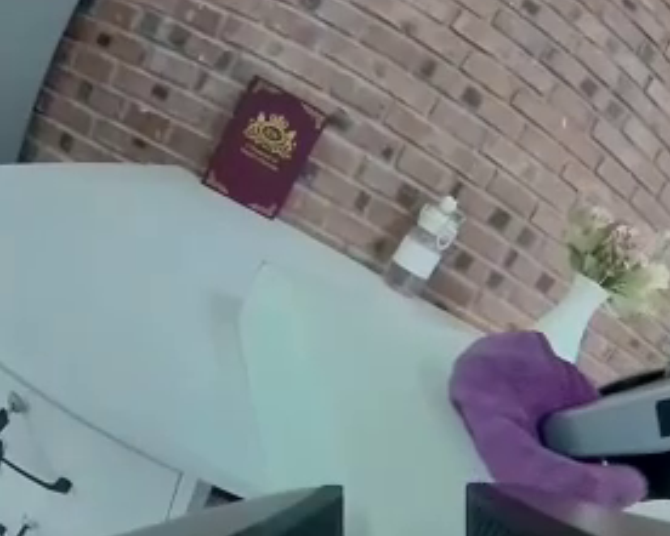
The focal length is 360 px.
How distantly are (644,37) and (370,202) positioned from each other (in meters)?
0.746

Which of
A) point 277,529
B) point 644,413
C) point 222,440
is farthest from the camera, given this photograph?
point 222,440

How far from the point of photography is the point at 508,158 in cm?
68.9

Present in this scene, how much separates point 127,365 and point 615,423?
0.898 feet

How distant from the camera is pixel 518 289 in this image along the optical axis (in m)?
0.753

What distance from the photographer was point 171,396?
0.665 ft

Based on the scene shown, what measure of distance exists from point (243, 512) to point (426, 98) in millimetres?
742

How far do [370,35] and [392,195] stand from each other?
0.319m

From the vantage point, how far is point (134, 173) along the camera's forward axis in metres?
0.558

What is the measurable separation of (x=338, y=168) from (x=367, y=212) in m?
0.104

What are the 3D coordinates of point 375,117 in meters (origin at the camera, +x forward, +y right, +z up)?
(0.695, 0.072, 0.295)

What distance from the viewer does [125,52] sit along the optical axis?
696 millimetres

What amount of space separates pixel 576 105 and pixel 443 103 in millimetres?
295

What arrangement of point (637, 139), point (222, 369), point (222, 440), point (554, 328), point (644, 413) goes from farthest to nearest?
point (637, 139)
point (554, 328)
point (222, 369)
point (222, 440)
point (644, 413)

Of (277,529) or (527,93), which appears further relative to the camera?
(527,93)

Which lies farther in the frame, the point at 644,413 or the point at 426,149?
the point at 426,149

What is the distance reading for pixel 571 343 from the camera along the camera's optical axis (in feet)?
1.479

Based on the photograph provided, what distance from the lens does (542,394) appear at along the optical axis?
0.572 ft

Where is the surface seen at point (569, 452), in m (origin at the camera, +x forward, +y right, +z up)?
(0.151, 0.121, -0.096)

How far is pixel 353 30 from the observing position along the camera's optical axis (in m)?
0.658

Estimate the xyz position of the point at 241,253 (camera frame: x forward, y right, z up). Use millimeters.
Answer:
(474, -120, 19)

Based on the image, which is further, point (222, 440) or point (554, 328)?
point (554, 328)

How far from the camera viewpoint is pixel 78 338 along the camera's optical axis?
0.205m
